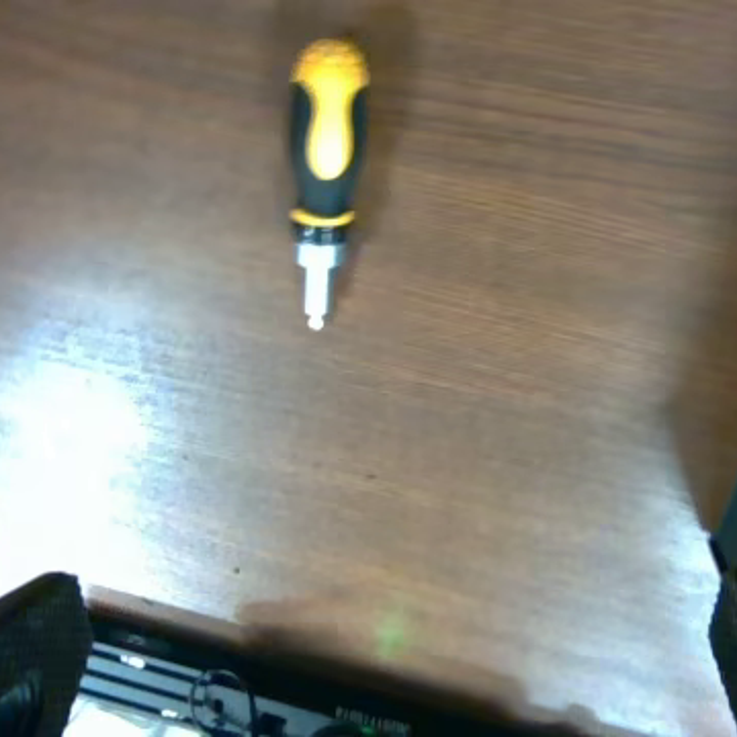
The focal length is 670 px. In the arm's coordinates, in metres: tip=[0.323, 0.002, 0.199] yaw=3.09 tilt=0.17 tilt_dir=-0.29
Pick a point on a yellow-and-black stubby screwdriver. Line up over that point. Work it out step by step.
Yellow-and-black stubby screwdriver: pixel (328, 80)
Going straight down, the gripper lands at: (486, 255)
Gap right in the picture ~ -0.058 m
Gap up in the picture ~ 0.068 m
Picture right, in the arm's axes = (cos(yaw), sin(yaw)) = (cos(3.09), sin(3.09)) = (-0.999, 0.052)
Picture up, in the arm's axes = (-sin(yaw), cos(yaw)) = (-0.052, -0.999)
Move = gap right * picture right + gap up * picture up = -0.058 * (-0.999, 0.052) + 0.068 * (-0.052, -0.999) = (0.054, -0.071) m
New position = tip + move = (0.323, 0.002) + (0.054, -0.071) = (0.377, -0.069) m
Distance to move = sqrt(0.054**2 + (-0.071)**2) = 0.089 m
Lined up before the move (within 0.02 m)? 0.089 >= 0.02, so no
